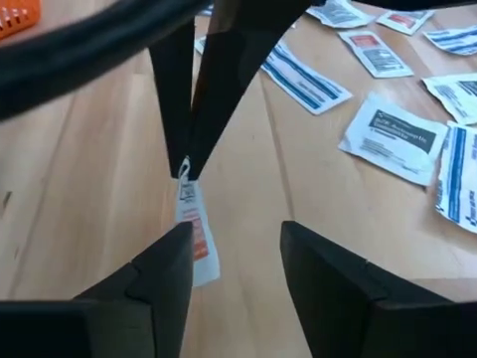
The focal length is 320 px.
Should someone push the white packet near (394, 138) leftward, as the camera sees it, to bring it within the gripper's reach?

yes

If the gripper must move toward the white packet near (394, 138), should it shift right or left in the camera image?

right

